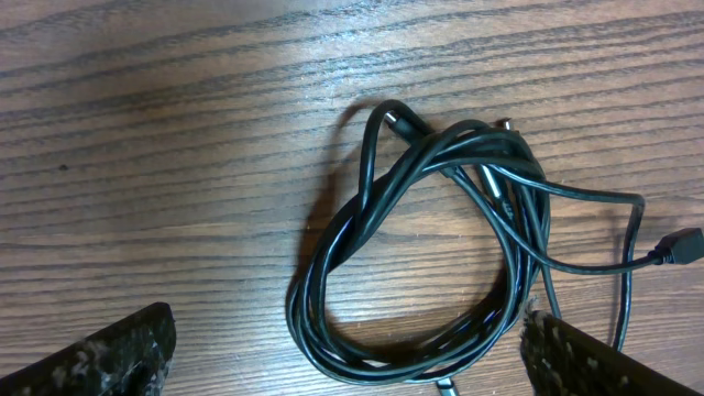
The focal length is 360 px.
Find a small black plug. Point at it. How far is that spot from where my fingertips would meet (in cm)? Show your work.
Where the fingertips would meet: pixel (349, 325), depth ~ 9.5 cm
Small black plug: pixel (680, 246), depth ~ 19.0 cm
Ahead = object depth - fingertip depth = 19.0 - 9.5 = 9.5 cm
Right of the fingertips ~ 17.7 cm
Down from the fingertips ~ -0.8 cm
Distance = sqrt(ahead**2 + right**2 + down**2) = sqrt(9.5**2 + 17.7**2 + (-0.8)**2) = 20.1 cm
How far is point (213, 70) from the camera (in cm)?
13.7
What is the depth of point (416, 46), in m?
0.150
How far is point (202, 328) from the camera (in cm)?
17.3
